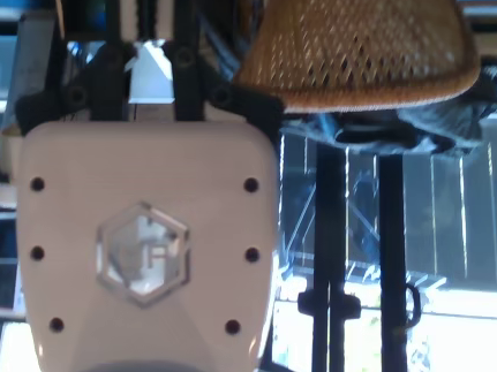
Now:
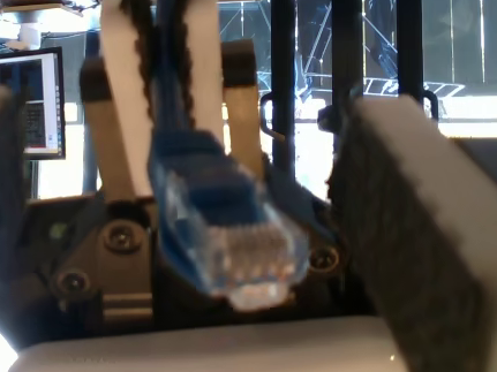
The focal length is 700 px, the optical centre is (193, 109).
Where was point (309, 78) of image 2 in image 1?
[291, 257]
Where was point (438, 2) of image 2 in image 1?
[420, 193]
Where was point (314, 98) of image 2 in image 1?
[295, 276]
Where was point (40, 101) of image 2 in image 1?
[14, 261]
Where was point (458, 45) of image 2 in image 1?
[440, 235]
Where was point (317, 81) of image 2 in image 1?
[299, 260]
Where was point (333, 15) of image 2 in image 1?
[317, 196]
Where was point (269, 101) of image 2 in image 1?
hidden
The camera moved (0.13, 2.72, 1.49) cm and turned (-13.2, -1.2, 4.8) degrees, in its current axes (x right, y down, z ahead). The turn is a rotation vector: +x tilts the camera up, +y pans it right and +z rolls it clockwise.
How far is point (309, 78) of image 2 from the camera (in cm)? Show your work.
Same point in image 1: (291, 257)
Lens distortion: small
Without the rotation = (291, 257) rotated by (13.2, 1.2, -4.8) degrees = (309, 85)
Parallax in y = 85 - 78 = 7 px, too small to triangulate
Estimated depth ~ 263.3 cm
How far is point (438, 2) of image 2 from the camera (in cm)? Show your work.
Same point in image 1: (420, 193)
Lens distortion: small
Without the rotation = (420, 193) rotated by (13.2, 1.2, -4.8) degrees = (436, 11)
Parallax in y = 11 - 2 = 9 px, too small to triangulate
Estimated depth ~ 296.2 cm
